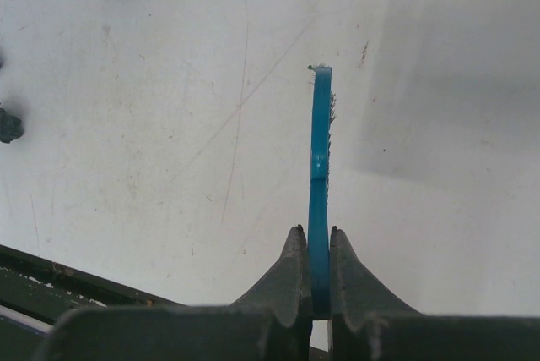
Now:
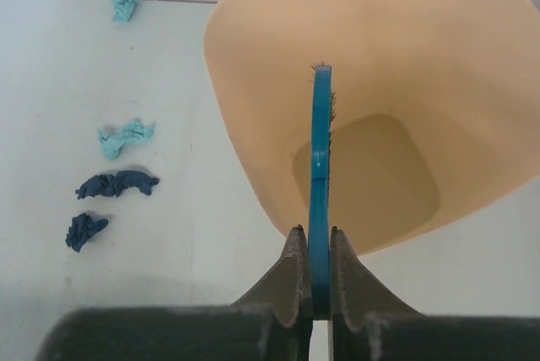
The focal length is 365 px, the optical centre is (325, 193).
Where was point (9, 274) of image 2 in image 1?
[48, 26]
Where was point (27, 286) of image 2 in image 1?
[67, 39]
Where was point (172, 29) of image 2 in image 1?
out of view
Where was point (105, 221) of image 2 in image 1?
out of view
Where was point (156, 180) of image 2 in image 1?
out of view
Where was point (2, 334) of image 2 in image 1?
[52, 93]
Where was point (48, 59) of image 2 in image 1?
out of view
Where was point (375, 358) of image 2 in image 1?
on the gripper
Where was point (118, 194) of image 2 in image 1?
out of view
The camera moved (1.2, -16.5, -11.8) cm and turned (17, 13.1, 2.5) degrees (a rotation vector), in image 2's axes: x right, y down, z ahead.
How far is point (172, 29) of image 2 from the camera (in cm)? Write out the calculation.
In image 1: out of view, so can't triangulate
Estimated depth ≈ 55.5 cm
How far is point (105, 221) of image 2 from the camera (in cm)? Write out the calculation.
In image 1: out of view, so can't triangulate
Estimated depth ≈ 48.0 cm
